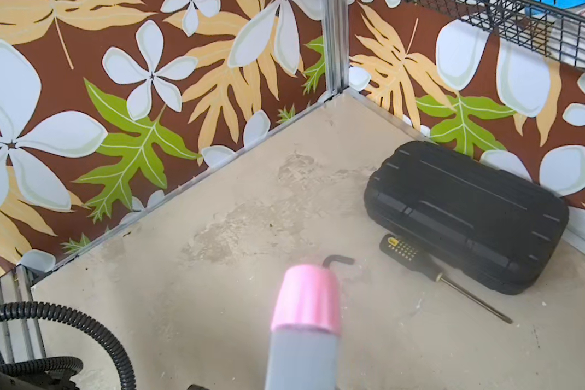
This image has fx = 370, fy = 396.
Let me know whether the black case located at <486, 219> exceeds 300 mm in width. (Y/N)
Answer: N.
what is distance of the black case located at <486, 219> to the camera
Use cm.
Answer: Somewhere near 48.1 cm.
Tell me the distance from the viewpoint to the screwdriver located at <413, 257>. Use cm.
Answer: Roughly 52.1 cm.
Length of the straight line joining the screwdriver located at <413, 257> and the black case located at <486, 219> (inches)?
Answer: Around 4.0 in, point to point.
